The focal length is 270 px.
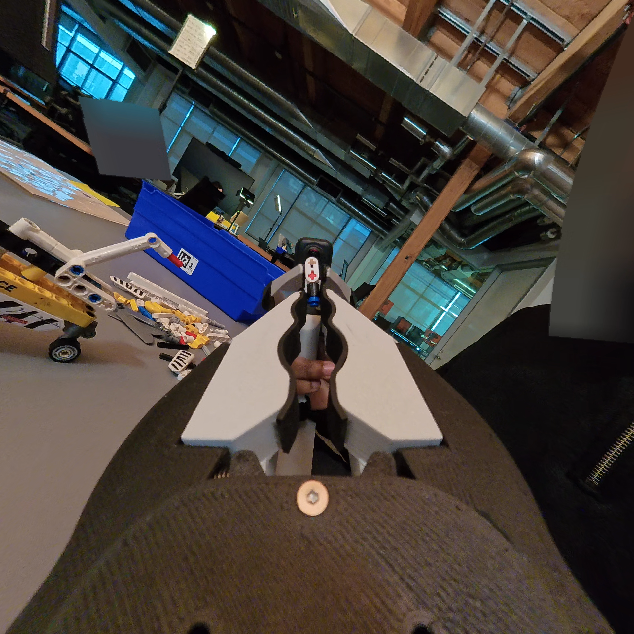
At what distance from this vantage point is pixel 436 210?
2772 mm

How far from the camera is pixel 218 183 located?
15.737 ft

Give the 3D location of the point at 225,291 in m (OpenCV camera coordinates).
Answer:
(-0.149, -0.041, 0.432)

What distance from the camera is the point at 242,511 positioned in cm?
4.8

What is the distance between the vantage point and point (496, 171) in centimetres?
237.0

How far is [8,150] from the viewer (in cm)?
49.7

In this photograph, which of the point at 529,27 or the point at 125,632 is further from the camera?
the point at 529,27

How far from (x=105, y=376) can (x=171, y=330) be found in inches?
3.86

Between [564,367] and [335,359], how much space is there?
0.866 ft

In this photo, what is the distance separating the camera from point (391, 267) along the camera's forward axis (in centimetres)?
289.2

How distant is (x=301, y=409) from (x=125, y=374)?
162 millimetres

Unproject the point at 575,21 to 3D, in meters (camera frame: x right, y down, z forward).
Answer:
(1.906, -2.182, 1.962)

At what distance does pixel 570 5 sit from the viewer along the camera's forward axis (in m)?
1.908

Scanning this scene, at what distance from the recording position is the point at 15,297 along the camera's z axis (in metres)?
0.132

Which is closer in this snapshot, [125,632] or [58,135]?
[125,632]

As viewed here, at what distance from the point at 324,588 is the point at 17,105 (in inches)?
115.41
